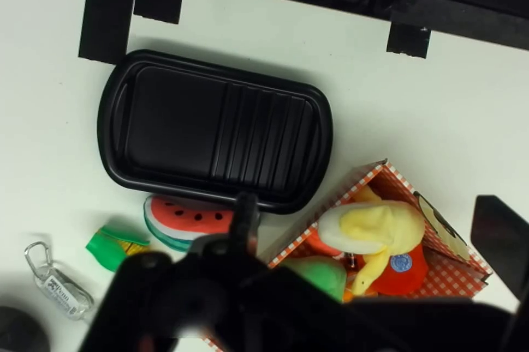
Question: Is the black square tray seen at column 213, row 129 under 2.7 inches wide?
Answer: No.

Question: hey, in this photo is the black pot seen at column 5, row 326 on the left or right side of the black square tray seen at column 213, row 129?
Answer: Left.

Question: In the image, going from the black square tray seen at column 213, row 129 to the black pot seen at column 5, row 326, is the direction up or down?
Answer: Down.

